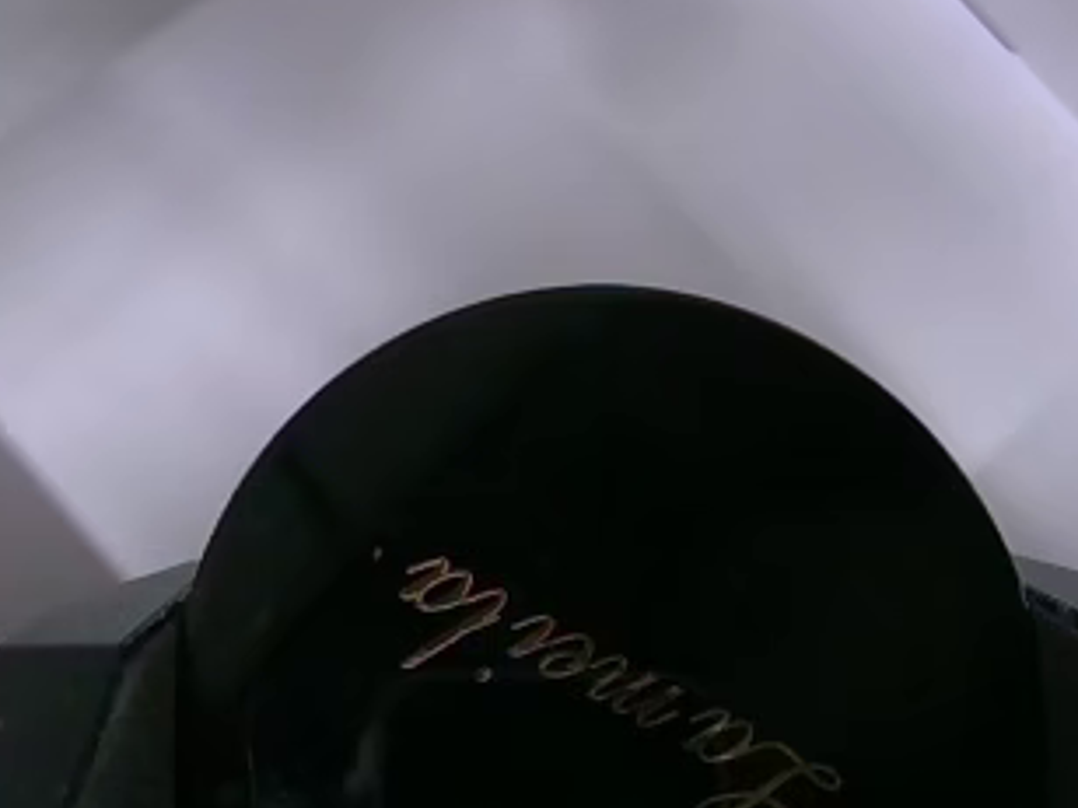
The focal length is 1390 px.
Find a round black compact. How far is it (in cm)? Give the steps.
Location: (614, 750)
Endpoints: (188, 770), (1035, 685)
Size in pixels = sqrt((1035 - 188)**2 + (770 - 685)**2) = 851 px
True size ~ 4.9 cm
Distance = focal length * true size / size in pixels = 1390 * 4.9 / 851 = 8.0 cm
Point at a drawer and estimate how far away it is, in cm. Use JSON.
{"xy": [964, 50], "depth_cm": 16.4}
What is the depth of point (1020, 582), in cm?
8.3
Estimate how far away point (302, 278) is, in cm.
15.0
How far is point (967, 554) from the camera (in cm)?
7.9
